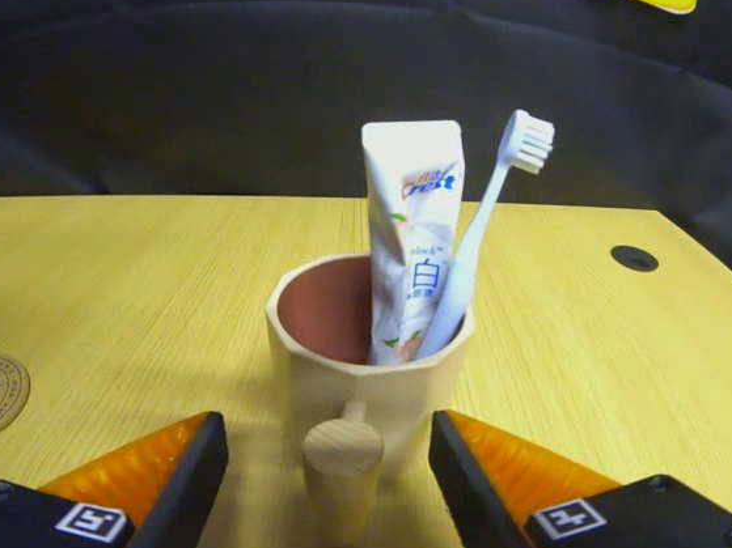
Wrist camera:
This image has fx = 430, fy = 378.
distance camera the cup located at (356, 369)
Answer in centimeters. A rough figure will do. 12 centimeters
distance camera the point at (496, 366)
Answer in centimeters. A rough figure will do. 24 centimeters
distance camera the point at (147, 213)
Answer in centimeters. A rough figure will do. 43 centimeters
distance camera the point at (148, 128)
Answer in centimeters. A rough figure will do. 40 centimeters
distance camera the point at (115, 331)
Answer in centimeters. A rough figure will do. 25 centimeters
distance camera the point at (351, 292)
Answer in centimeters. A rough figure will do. 18 centimeters
